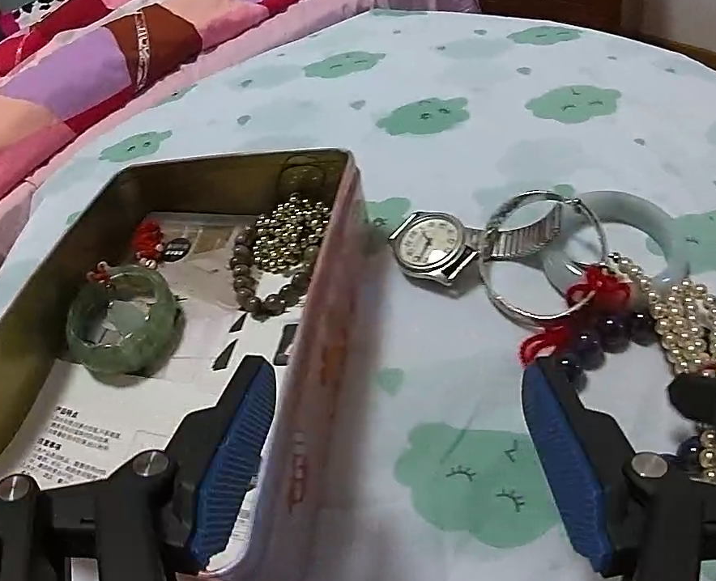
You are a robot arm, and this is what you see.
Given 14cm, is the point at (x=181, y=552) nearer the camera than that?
yes
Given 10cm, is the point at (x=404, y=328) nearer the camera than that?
no
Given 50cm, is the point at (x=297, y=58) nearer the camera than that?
yes
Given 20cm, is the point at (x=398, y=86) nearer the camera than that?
no
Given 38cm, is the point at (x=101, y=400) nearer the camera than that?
yes
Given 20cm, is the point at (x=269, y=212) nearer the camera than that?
no
